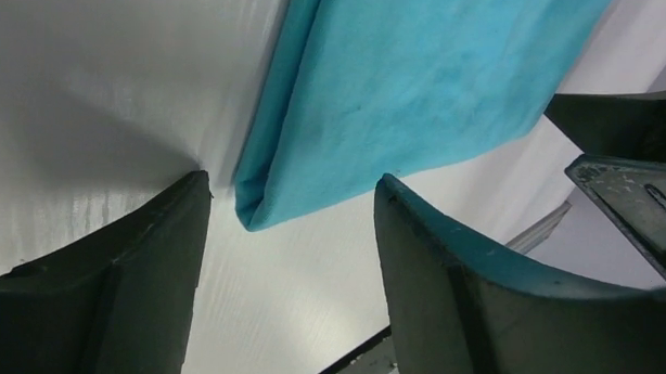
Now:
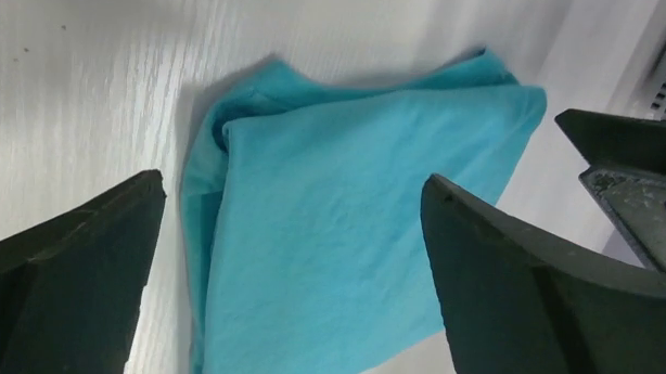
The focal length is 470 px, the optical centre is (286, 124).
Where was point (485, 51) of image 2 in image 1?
out of view
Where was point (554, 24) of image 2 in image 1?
out of view
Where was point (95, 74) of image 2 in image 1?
out of view
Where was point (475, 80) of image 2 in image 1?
out of view
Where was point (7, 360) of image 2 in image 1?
on the gripper
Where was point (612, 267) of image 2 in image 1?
on the gripper
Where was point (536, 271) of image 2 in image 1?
on the gripper
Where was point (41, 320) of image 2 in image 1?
on the gripper
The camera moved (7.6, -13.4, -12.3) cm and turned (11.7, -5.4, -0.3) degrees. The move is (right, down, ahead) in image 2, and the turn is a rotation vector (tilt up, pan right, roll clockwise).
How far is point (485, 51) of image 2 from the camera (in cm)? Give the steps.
Same point in image 1: out of view, so can't triangulate
Depth: about 29.2 cm
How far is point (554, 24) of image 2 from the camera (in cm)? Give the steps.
Same point in image 1: out of view, so can't triangulate
Depth: about 33.4 cm
